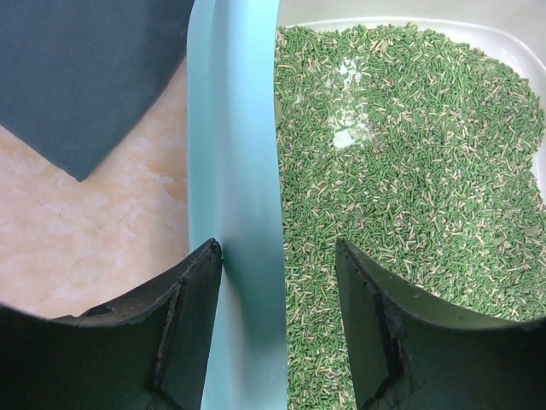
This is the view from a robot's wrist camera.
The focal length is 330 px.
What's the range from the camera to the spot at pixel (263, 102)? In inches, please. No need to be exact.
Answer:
Approximately 5 inches.
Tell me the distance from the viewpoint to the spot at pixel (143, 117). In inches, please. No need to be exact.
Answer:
Roughly 11 inches from the viewpoint.
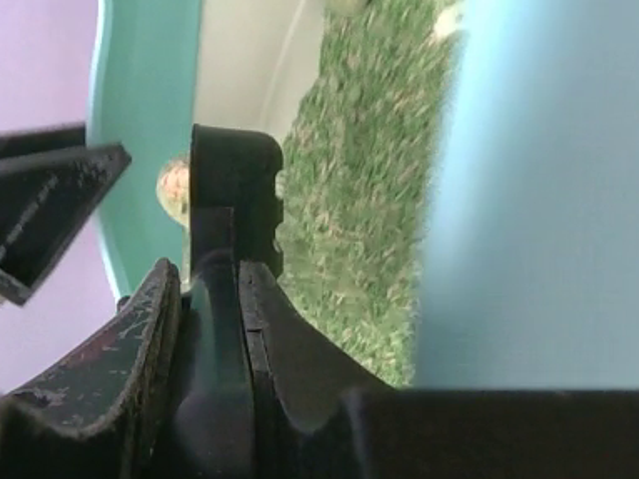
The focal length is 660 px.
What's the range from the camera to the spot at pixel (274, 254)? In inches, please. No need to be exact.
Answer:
Approximately 7 inches.
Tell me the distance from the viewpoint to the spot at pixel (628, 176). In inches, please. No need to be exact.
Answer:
Roughly 4 inches from the viewpoint.
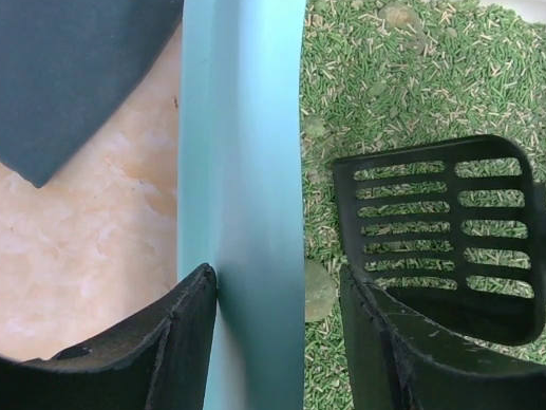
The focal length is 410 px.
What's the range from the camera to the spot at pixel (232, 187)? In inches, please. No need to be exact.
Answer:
Approximately 5 inches.
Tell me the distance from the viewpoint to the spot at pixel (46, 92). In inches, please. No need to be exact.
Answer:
Roughly 9 inches from the viewpoint.
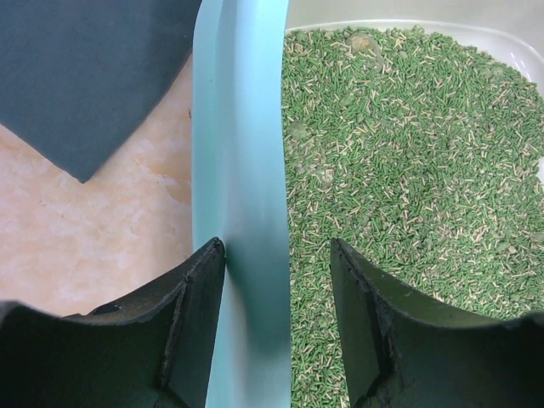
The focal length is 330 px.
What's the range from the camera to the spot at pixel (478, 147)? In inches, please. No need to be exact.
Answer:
Approximately 11 inches.
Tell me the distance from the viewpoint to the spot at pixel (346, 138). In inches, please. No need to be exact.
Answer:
Roughly 11 inches from the viewpoint.
